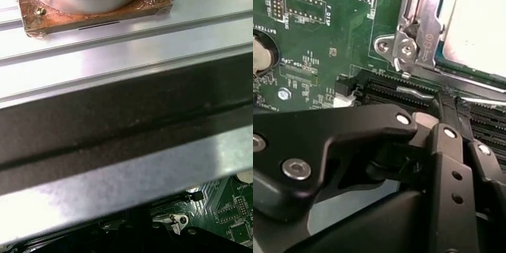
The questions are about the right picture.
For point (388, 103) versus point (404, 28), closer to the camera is point (404, 28).
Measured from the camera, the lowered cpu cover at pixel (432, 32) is 138 mm away.
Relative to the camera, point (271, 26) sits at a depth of 169 mm.
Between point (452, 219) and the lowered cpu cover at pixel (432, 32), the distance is 92 mm.
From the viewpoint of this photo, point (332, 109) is 99 mm away.
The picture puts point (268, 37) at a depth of 173 mm.
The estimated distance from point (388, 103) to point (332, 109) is 72 mm.
